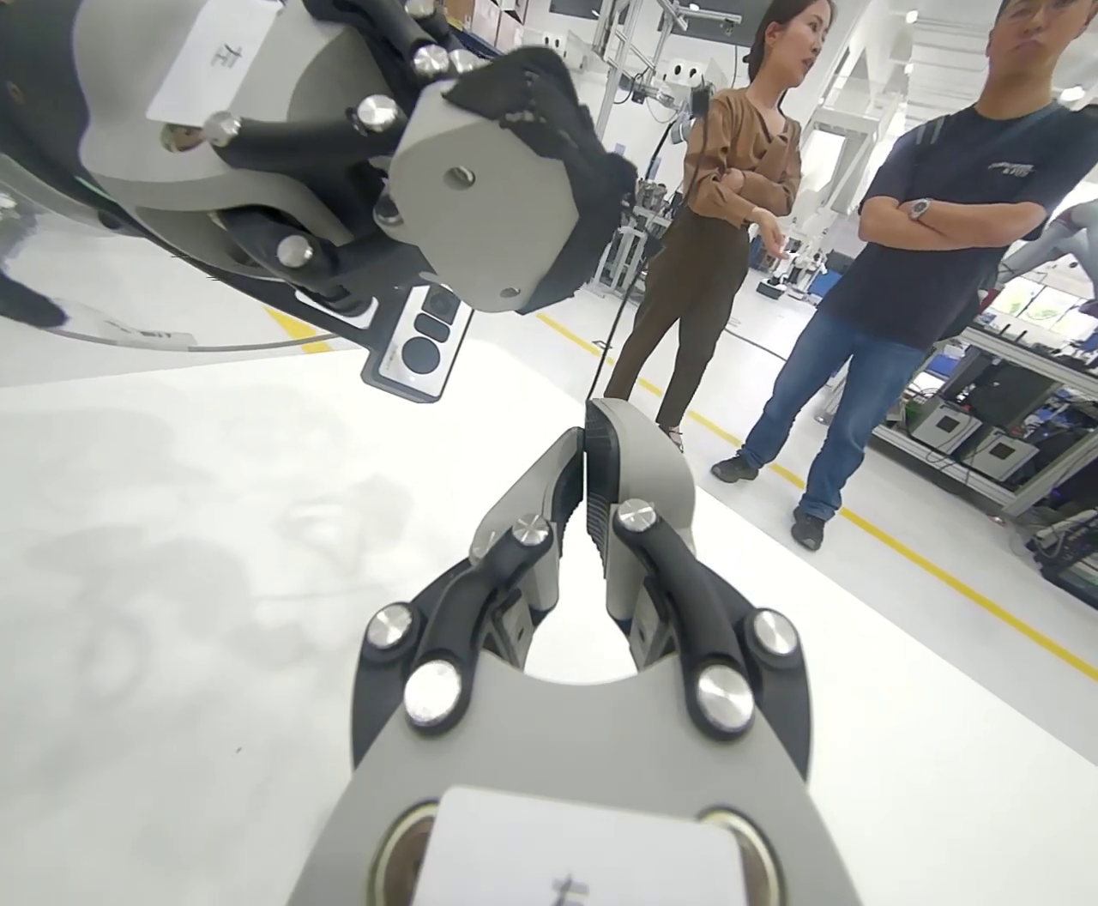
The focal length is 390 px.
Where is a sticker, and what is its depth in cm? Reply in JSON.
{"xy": [582, 859], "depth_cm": 4.3}
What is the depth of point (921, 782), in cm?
25.5
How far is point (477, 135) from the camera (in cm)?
7.0
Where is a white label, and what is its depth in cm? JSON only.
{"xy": [209, 65], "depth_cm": 9.0}
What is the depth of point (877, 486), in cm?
220.1
